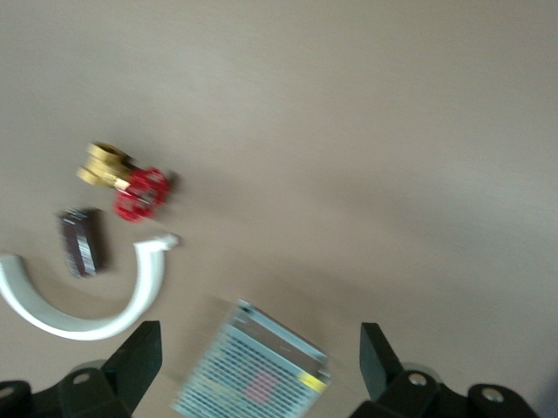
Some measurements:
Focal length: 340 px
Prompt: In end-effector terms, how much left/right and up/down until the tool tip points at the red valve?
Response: 11.0 cm left, then 6.0 cm up

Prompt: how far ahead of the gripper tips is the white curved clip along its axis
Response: 16.9 cm

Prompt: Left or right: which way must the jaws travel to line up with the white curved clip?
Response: Left

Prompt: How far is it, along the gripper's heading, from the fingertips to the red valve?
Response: 12.1 cm

